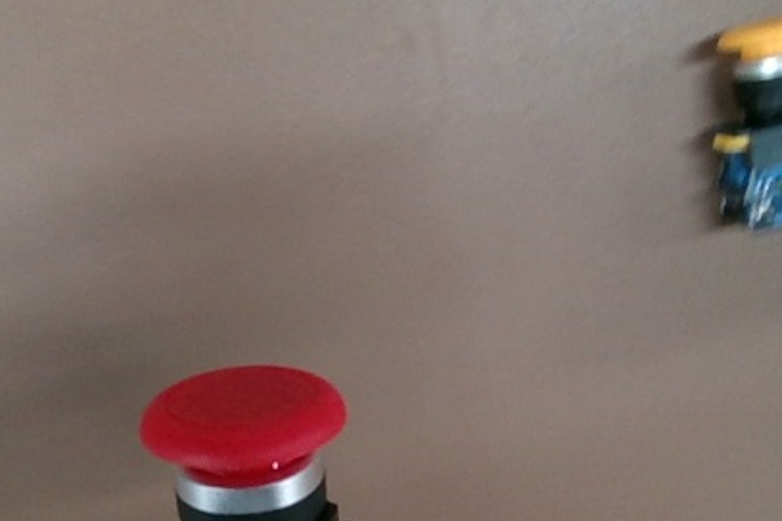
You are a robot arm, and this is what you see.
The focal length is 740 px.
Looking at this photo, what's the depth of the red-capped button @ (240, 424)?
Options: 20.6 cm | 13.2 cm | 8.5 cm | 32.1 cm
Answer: 13.2 cm
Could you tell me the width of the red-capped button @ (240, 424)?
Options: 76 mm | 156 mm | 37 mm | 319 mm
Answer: 37 mm
